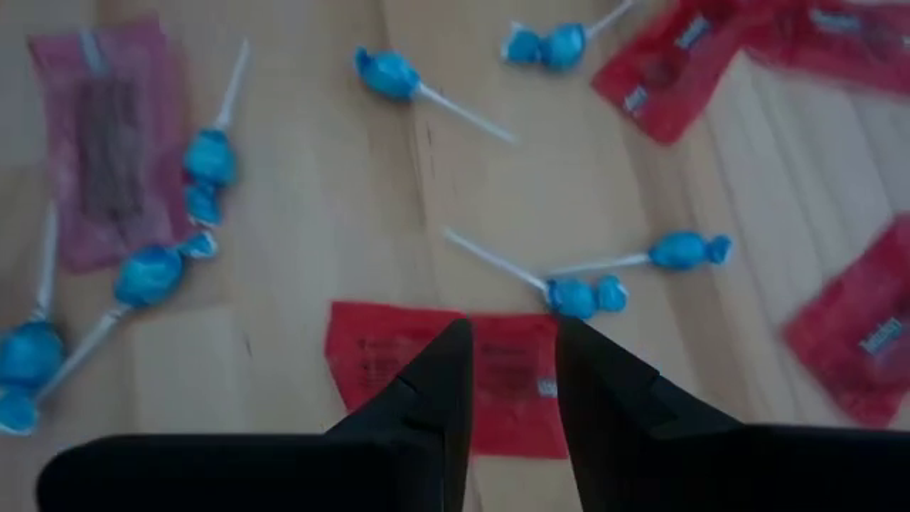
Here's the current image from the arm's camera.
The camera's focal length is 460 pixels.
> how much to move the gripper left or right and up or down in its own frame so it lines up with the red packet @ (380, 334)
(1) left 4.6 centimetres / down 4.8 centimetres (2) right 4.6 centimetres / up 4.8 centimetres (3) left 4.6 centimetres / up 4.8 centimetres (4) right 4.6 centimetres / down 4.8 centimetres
(1) left 4.6 centimetres / down 4.8 centimetres
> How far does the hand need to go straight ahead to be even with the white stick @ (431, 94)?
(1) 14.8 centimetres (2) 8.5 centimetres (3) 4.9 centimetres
(1) 14.8 centimetres
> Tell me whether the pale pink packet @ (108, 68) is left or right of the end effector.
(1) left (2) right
(1) left
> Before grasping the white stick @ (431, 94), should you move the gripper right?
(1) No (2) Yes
(1) No
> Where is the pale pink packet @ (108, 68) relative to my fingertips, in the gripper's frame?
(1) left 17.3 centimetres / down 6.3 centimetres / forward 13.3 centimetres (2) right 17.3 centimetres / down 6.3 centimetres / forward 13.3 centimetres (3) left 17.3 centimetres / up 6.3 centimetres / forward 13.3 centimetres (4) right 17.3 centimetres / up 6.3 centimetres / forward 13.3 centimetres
(3) left 17.3 centimetres / up 6.3 centimetres / forward 13.3 centimetres
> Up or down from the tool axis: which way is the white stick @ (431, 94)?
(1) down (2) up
(2) up
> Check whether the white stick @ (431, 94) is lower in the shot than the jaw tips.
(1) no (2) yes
(1) no
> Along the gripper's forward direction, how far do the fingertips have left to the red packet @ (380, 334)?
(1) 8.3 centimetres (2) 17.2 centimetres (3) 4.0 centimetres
(1) 8.3 centimetres
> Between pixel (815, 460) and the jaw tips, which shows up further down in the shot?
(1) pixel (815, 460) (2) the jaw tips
(1) pixel (815, 460)
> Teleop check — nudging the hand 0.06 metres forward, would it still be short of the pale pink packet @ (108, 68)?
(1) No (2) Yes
(2) Yes
